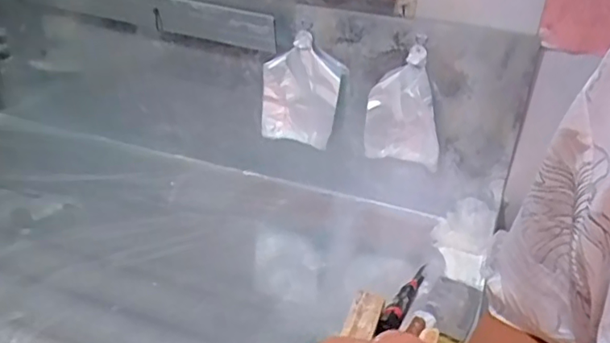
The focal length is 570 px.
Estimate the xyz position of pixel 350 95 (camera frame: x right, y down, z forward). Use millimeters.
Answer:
(115, -193, 1438)

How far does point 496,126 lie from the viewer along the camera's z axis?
143.8 cm

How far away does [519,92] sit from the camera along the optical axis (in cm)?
142.7

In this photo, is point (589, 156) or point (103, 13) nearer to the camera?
point (589, 156)

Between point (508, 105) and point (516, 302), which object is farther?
point (508, 105)

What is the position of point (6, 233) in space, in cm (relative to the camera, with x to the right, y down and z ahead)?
(-64.0, 13.2, 122.0)

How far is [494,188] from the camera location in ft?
4.57

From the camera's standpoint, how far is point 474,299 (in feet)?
3.71

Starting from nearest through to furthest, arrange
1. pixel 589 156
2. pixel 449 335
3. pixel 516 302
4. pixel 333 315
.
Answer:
pixel 589 156 < pixel 516 302 < pixel 449 335 < pixel 333 315

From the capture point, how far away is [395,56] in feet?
4.50

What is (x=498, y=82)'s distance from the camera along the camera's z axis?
1387 mm

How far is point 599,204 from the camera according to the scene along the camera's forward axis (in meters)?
0.26

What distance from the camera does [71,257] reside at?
1159 millimetres

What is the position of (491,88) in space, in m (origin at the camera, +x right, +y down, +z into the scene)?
(0.460, -0.204, 1.396)

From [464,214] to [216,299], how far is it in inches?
24.96

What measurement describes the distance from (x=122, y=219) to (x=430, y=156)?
0.76 meters

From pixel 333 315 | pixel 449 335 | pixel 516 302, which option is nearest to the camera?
pixel 516 302

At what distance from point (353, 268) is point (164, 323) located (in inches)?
22.70

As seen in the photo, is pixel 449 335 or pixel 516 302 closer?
pixel 516 302

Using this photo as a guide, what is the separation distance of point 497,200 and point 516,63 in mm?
339

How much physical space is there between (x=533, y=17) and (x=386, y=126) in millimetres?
439

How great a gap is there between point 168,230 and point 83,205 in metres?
0.24

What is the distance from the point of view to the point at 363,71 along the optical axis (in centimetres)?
140.6
